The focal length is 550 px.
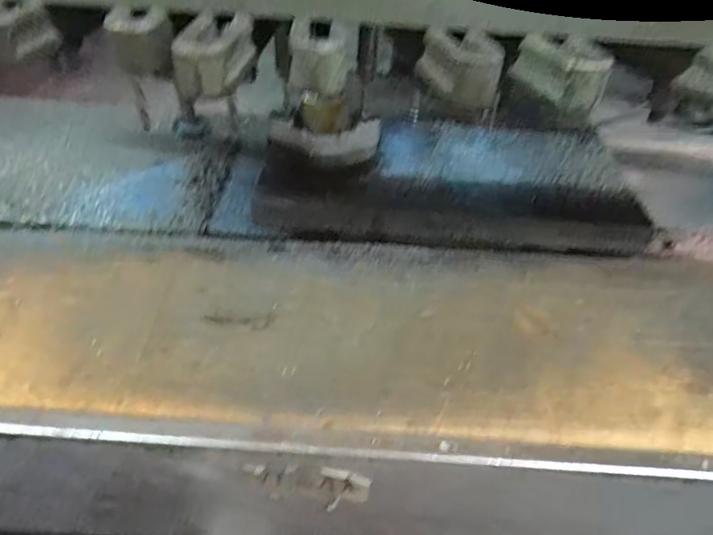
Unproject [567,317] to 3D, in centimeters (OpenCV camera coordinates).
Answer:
(16.1, 3.8, 41.8)

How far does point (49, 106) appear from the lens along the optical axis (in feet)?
2.310

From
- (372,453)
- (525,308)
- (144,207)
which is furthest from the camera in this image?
(144,207)

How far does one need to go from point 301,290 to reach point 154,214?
20.4 cm

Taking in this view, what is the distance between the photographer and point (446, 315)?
420mm

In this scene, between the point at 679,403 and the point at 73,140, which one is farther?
the point at 73,140

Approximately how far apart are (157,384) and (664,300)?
1.263 feet

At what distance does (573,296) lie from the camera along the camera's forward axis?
0.434 meters

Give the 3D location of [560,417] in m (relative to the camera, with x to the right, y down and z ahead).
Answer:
(0.135, 0.099, 0.362)

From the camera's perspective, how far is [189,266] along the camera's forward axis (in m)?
0.455

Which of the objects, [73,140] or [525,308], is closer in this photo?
[525,308]

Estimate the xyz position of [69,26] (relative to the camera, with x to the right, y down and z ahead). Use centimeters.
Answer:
(-17.2, -14.5, 32.8)

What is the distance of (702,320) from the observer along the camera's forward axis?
418mm

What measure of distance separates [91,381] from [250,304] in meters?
0.123

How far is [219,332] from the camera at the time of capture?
41.0 cm

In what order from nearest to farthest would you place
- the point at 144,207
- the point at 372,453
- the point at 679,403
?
1. the point at 372,453
2. the point at 679,403
3. the point at 144,207

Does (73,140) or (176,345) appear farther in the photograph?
(73,140)

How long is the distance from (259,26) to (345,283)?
0.660 feet

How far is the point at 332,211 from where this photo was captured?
48.5 centimetres

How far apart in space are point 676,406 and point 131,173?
54.8cm

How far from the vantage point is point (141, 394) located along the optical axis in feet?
1.201

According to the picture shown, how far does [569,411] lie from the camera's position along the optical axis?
1.196ft

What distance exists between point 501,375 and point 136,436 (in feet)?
0.789
